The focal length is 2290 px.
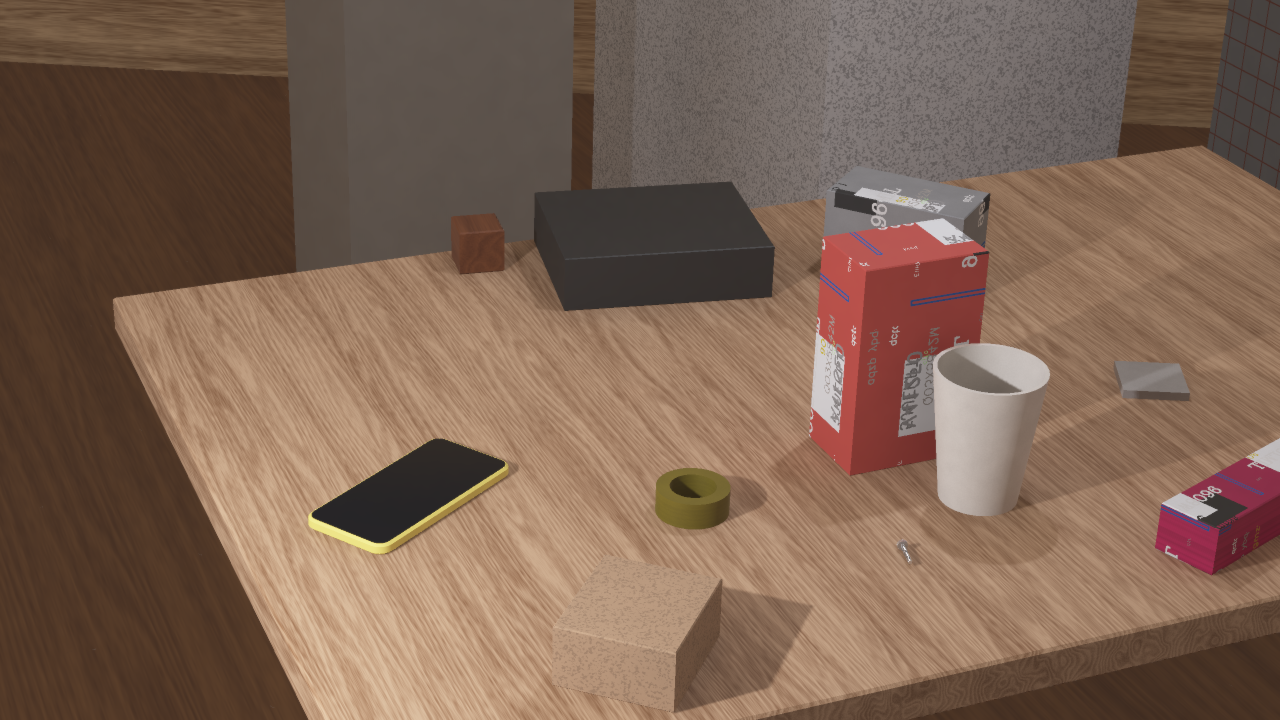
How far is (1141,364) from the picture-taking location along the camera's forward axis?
176.0cm

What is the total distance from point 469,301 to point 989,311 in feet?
1.380

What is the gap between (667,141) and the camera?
3722 mm

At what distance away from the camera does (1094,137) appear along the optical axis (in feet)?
11.132

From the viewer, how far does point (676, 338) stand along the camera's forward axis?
179.3cm

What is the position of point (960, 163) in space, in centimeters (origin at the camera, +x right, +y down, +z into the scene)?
(46.4, -28.5, 331.6)

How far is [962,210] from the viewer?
183.4 cm

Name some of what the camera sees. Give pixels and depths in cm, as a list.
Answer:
- phone (408, 496): 154.4 cm

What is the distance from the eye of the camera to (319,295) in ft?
6.055

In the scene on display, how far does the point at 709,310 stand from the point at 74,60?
314.6 cm

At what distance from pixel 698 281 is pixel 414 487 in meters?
0.383

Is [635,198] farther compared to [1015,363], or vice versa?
[635,198]

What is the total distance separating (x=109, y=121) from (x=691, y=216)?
275.1 centimetres

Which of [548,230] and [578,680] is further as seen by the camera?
[548,230]

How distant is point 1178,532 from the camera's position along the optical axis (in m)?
1.507

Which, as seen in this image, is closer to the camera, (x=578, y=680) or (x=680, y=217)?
(x=578, y=680)

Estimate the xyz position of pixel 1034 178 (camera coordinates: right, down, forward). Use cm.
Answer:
(36.5, -16.8, 211.8)

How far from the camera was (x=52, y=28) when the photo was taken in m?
4.660
